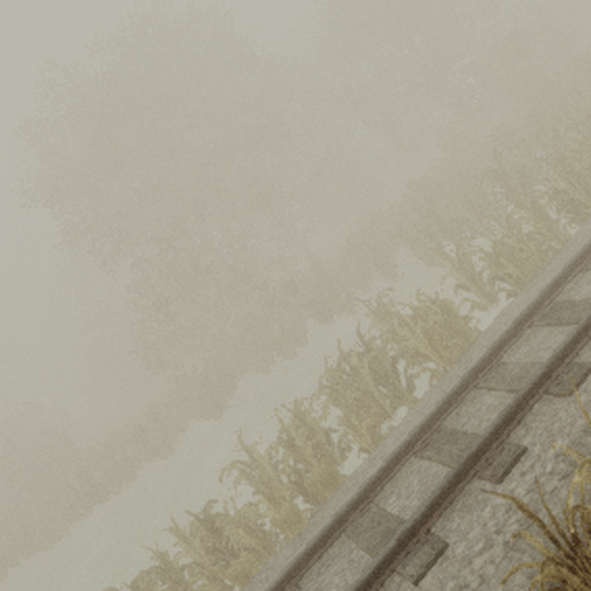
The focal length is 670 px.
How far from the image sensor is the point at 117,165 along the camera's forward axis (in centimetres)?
2494

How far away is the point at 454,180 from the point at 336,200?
11.8m

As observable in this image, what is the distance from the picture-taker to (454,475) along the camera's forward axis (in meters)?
7.01

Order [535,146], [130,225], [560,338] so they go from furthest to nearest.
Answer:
[130,225], [535,146], [560,338]

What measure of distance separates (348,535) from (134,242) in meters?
21.8

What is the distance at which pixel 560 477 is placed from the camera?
6.25 meters

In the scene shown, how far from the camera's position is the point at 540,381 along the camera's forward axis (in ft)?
24.2

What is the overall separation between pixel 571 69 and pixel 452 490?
21.1 meters

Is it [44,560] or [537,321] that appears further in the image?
[44,560]

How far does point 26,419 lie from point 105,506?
72.9 ft

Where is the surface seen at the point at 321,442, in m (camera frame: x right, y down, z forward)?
(0.52, 2.54, 12.33)

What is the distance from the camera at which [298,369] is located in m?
22.9

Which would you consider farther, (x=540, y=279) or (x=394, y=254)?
(x=394, y=254)

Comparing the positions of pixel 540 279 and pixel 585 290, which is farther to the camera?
pixel 540 279

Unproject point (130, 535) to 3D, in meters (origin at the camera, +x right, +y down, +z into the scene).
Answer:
(-4.72, 6.86, 21.05)

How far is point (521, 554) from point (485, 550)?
1.18 feet

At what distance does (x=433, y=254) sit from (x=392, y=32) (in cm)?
1522

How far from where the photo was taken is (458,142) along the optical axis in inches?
1180

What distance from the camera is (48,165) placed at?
1157 inches

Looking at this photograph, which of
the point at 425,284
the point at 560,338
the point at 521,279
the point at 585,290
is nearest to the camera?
the point at 560,338

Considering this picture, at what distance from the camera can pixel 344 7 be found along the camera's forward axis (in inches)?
1156

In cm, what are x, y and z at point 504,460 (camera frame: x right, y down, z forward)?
(214, 164, 683)

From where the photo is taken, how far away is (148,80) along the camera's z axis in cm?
2706
